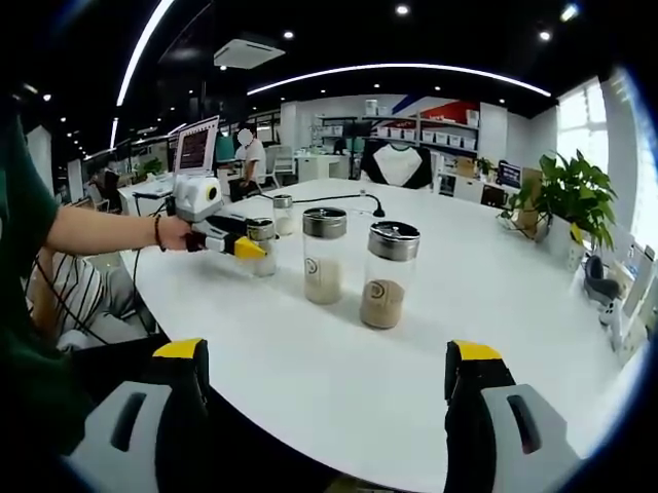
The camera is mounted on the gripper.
### Is the spot at (373, 249) nearer to the point the photo was taken from than the spot at (204, 305)?
Yep.

### How much distance separates the camera from the spot at (475, 295)? Answer in mm.
292 mm.

### how far away is the spot at (421, 124) from the camera in this shot
Answer in mm.
Around 4118 mm.

### what depth is the spot at (248, 372) at
Answer in mm.
I'd estimate 186 mm.

### Please tell me whether the spot at (229, 220) or the spot at (323, 368) is farther from the camera.
It's the spot at (229, 220).

